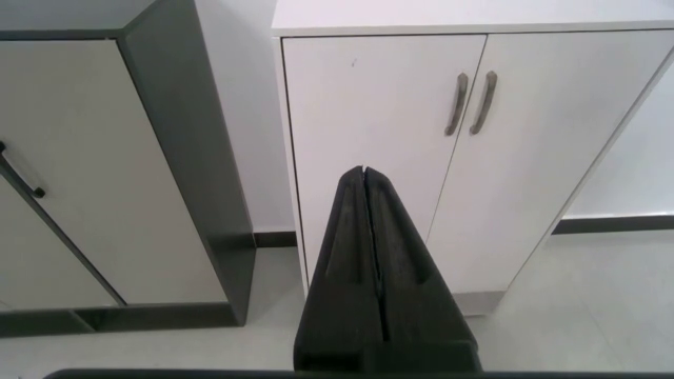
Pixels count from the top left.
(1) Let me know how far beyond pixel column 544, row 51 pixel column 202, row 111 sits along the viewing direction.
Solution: 22.7 cm
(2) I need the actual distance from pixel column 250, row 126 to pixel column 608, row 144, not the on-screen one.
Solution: 67.9 cm
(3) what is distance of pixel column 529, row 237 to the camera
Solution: 70.5 cm
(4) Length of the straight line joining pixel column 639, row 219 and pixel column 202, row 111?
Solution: 138.5 cm
